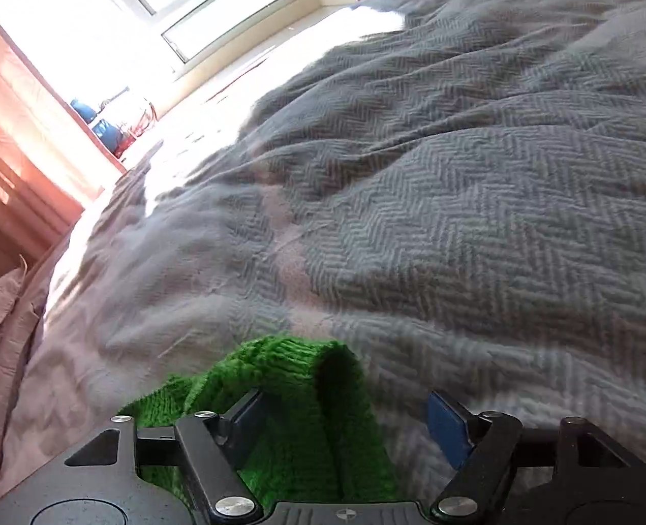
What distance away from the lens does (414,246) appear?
21.5 cm

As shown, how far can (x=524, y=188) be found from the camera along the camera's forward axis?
19.6 centimetres

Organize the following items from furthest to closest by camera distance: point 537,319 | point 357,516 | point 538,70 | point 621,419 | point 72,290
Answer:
1. point 72,290
2. point 538,70
3. point 537,319
4. point 621,419
5. point 357,516

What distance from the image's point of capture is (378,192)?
27.4cm

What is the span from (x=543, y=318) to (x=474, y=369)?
0.126ft

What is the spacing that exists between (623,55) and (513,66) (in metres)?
0.111

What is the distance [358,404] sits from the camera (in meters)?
0.128

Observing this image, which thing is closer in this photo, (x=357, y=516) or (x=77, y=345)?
(x=357, y=516)

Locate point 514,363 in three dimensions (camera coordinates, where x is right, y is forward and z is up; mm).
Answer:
(80, 140, -41)

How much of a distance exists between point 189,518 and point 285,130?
0.428 metres

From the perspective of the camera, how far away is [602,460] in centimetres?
6.0

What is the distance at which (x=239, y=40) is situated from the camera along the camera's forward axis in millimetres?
1883

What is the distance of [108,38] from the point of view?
5.068 feet

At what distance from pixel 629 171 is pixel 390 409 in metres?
0.189

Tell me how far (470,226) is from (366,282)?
0.223 feet

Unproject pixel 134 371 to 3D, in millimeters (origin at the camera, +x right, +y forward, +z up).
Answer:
(-174, 307, -94)

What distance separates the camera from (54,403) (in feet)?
1.308

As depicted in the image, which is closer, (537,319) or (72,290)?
(537,319)

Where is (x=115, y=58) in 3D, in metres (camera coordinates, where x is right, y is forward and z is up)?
(-1.131, 1.626, 1.141)

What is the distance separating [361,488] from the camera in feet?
0.383

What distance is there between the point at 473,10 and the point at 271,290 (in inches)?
17.22

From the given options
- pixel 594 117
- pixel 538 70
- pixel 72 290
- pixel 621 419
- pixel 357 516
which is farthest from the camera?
pixel 72 290

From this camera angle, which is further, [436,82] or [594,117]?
[436,82]
